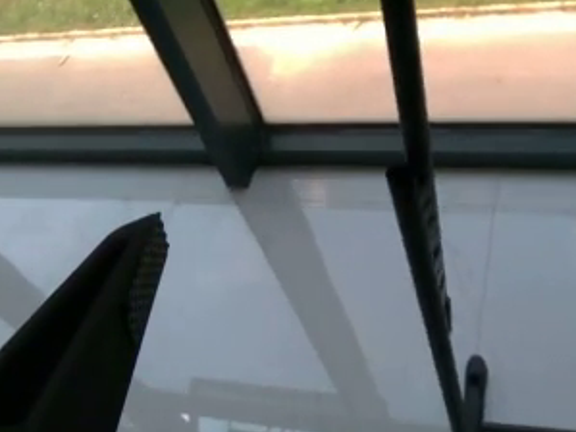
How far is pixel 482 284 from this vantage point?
3.174 ft

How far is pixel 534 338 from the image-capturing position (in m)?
0.896

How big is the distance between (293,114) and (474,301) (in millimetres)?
529

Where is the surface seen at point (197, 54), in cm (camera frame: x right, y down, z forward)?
(-14.3, -26.3, 106.4)

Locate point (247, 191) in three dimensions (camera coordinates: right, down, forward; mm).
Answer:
(-71, -44, 1201)

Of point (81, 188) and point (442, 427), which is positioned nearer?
point (442, 427)

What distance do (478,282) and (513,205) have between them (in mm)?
162

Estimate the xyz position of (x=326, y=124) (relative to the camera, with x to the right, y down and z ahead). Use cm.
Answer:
(7.9, -17.6, 122.3)

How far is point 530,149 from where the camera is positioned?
3.452 feet

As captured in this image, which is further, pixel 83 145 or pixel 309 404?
pixel 83 145

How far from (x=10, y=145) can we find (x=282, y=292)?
0.725 m

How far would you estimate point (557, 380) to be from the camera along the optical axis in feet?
2.798

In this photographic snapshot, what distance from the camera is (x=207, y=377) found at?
0.990m

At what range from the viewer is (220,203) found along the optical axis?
119.6 centimetres

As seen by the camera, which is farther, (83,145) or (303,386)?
(83,145)

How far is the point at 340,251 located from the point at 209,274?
0.762ft

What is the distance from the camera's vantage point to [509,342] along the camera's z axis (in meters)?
0.903

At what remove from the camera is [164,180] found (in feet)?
4.168

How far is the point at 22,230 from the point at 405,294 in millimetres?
771

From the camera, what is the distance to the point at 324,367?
0.948m

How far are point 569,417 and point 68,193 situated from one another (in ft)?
3.345
